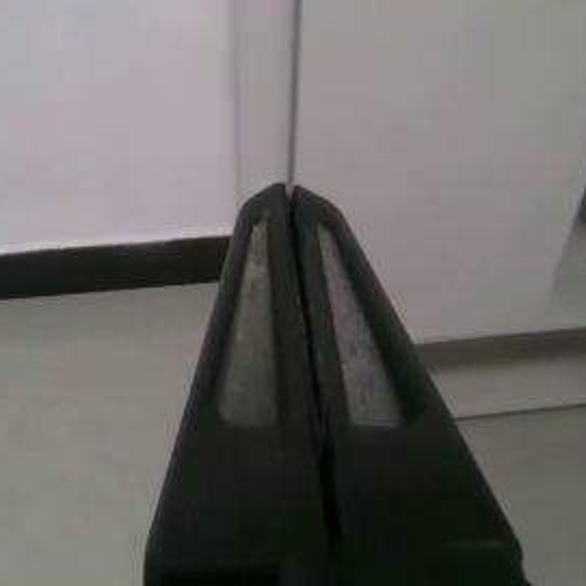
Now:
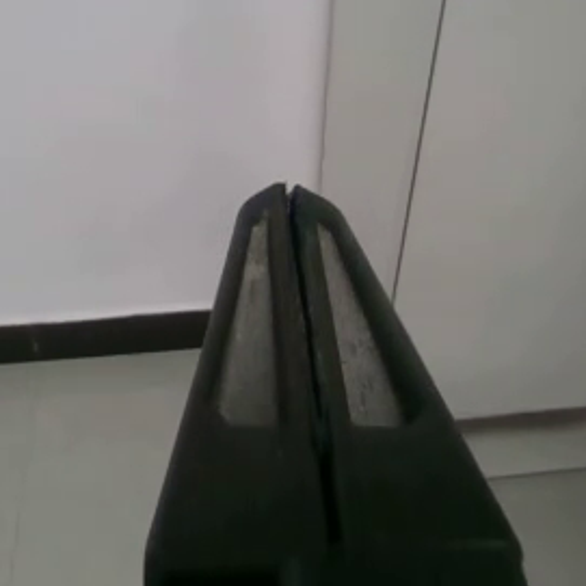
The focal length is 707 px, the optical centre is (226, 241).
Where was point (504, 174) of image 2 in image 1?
[401, 9]
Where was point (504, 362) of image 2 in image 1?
[431, 269]
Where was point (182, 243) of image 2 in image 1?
[83, 163]
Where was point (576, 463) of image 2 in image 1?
[531, 406]
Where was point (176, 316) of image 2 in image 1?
[83, 251]
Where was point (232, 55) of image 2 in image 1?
out of view
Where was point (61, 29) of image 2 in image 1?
out of view
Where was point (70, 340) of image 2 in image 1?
out of view
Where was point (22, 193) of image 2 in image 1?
out of view
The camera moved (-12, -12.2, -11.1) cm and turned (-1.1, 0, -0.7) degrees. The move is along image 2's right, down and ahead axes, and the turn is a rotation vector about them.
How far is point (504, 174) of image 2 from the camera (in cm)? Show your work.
Same point in image 1: (401, 9)
Lens distortion: small
Corrected for the turn = (401, 9) rotated by (1.1, 0, 0.7) degrees = (405, -4)
Parallax in y = -4 − 174 = -178 px
Pixels from centre = -4 − 241 = -245 px
Depth = (focal length × move down − pixels from centre × move ahead) ÷ parallax = (707 × (-12.2) − (-245) × (-11.1)) ÷ (-178) = (-8625.4 − 2719.5) ÷ (-178) = -11344.9 ÷ (-178) = 63.7 cm
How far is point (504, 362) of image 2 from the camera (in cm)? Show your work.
Same point in image 1: (431, 269)
Lens distortion: small
Corrected for the turn = (431, 269) rotated by (1.1, 0, 0.7) degrees = (431, 258)
Parallax in y = 258 − 362 = -104 px
Pixels from centre = 258 − 241 = 17 px
Depth = (focal length × move down − pixels from centre × move ahead) ÷ parallax = (707 × (-12.2) − 17 × (-11.1)) ÷ (-104) = (-8625.4 − (-188.7)) ÷ (-104) = -8436.7 ÷ (-104) = 81.1 cm
